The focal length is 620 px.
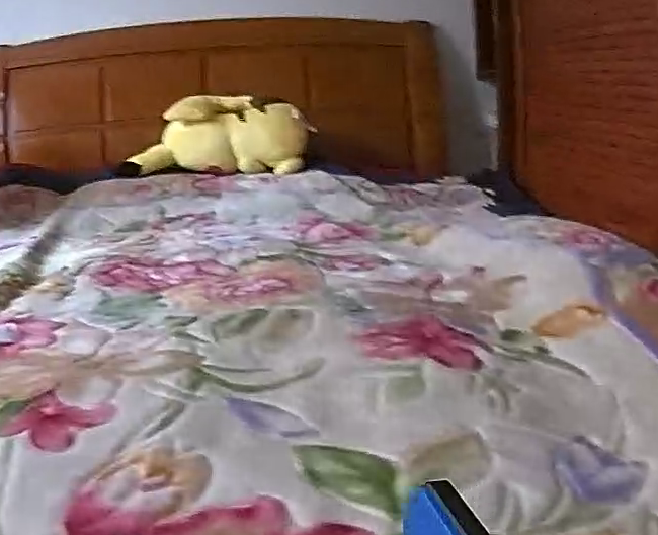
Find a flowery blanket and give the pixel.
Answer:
[183,398]

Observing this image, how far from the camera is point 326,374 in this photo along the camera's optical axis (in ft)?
1.728

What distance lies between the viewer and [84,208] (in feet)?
4.385

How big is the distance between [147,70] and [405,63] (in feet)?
2.529

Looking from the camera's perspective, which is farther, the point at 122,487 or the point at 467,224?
the point at 467,224

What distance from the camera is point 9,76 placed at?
1690mm

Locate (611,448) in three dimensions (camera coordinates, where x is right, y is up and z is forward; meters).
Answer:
(0.206, -0.119, 0.406)

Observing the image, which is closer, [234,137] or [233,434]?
[233,434]

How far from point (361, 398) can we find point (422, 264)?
0.388 meters

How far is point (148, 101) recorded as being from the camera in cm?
175.3

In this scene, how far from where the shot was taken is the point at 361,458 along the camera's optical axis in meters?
0.402

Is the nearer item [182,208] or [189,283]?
[189,283]

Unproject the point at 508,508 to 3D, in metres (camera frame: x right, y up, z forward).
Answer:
(0.111, -0.136, 0.346)

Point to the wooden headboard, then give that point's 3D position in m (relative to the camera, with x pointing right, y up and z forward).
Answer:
(214,84), at (-0.316, 0.533, 1.780)

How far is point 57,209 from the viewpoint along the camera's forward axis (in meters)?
1.324

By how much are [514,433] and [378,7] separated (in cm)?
173.0

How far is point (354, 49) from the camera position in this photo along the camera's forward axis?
184.7cm

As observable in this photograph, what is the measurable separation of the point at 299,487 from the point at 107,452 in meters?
0.135

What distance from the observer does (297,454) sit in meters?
0.409
